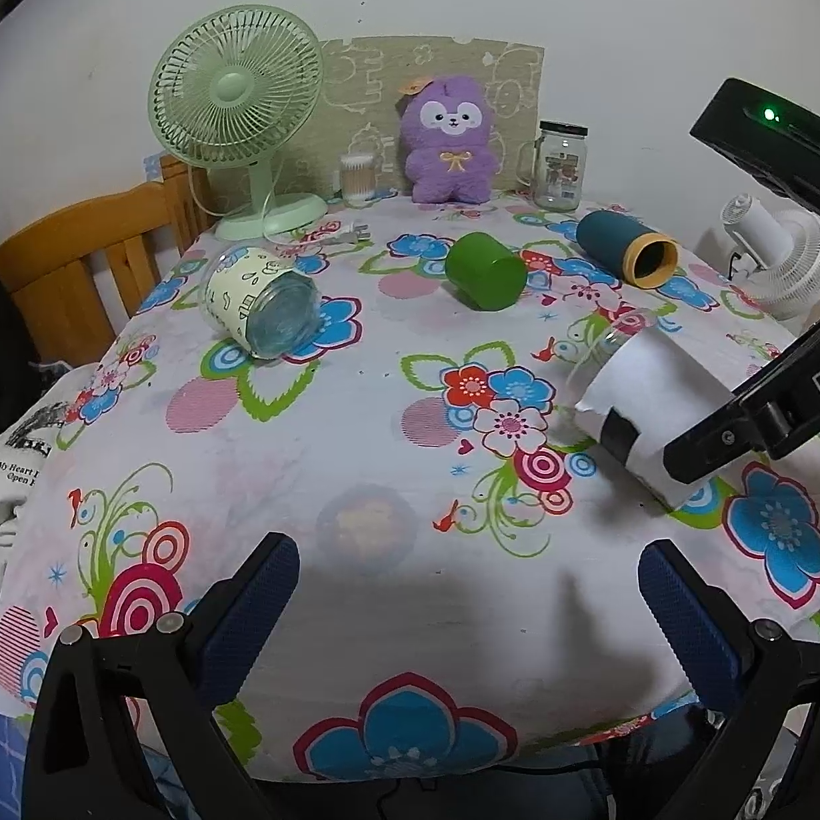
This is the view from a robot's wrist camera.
Q: If this were one lens of a stereo pair, which would show the larger disparity between left and right images: the purple plush or the green cup?
A: the green cup
Q: Does the purple plush sit sideways between the green fan and the image's left edge?
A: no
Q: Nudge the green fan a little leftward in the picture: are the green cup and the green fan then further apart or closer together?
A: further apart
Q: If a photographer sorted just the green fan and the jar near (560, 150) into near and far layers, would the jar go in the foreground or the background?
A: the background
Q: If I pad the canvas so the jar ends up centred, which side needs the extra padding, left or right?
A: right
Q: Which statement about distance from the camera is false: the green cup is nearer or the purple plush is nearer?
A: the purple plush is nearer
